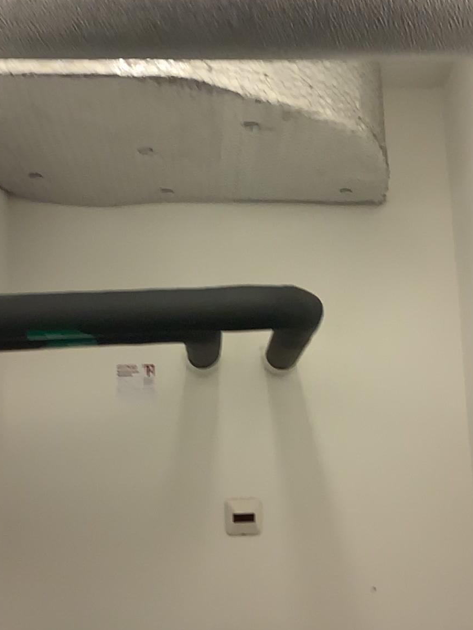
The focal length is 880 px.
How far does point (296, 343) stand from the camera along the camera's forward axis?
1.65 meters

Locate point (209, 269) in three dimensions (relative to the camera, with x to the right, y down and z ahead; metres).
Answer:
(-0.07, -0.12, 2.30)

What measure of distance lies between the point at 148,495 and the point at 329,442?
1.58 feet

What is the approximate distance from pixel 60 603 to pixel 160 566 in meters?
0.25

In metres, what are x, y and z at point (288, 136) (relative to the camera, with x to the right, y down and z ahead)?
(0.11, -0.38, 1.88)

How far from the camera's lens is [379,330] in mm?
2332

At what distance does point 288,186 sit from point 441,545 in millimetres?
993

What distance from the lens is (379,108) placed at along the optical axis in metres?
2.45

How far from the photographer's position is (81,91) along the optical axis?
5.35 feet

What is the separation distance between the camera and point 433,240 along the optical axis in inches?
93.7

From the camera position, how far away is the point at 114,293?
1.56 metres

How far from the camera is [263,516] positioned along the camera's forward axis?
7.32 ft

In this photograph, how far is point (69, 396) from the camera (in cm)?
225

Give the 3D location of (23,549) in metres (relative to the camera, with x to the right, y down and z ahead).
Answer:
(-0.52, 0.57, 2.18)

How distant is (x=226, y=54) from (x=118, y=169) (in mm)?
1146

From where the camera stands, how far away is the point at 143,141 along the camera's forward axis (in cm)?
188
